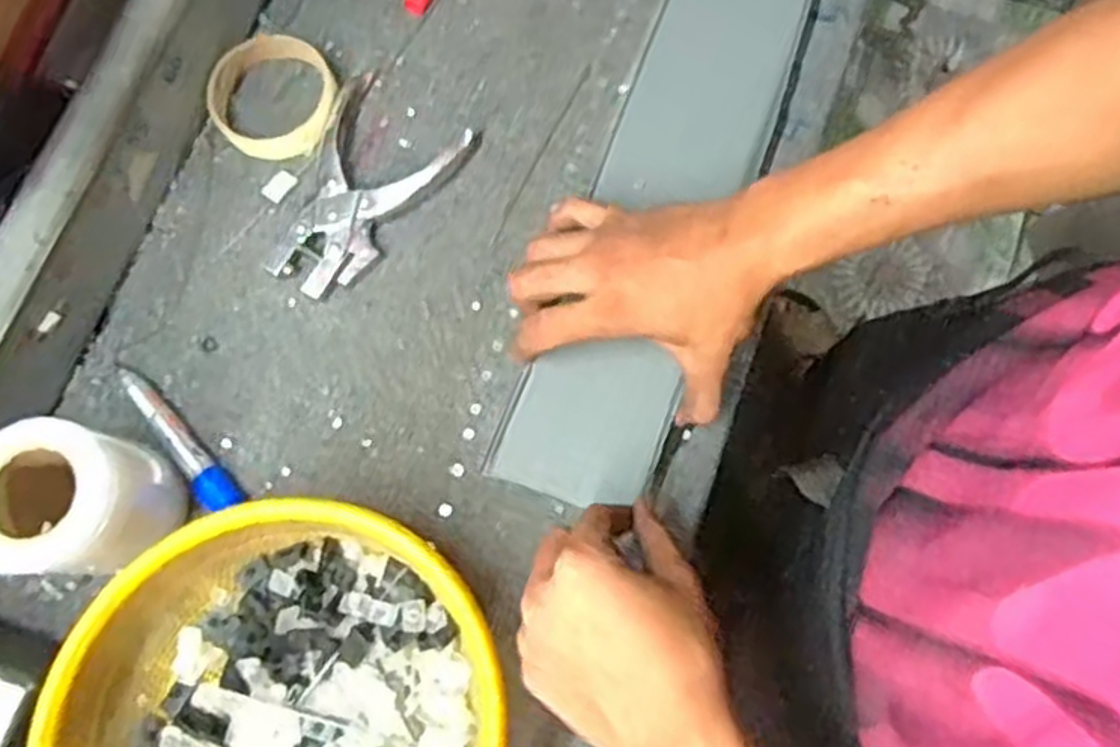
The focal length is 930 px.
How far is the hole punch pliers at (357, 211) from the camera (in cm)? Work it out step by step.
Edges: (372, 76), (269, 272)
True span across the line of sight: about 15.1 cm
Apparent span = sqrt((372 - 269)^2 + (272 - 76)^2) = 221 px
Distance from the camera = focal length * true span / apparent span = 930 * 15.1 / 221 = 63.5 cm
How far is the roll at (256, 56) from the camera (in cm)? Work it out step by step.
Edges: (205, 97), (337, 97)
True span across the line of sight: about 9.3 cm
Apparent span = 337 - 205 = 132 px
Distance from the camera = focal length * true span / apparent span = 930 * 9.3 / 132 = 65.5 cm
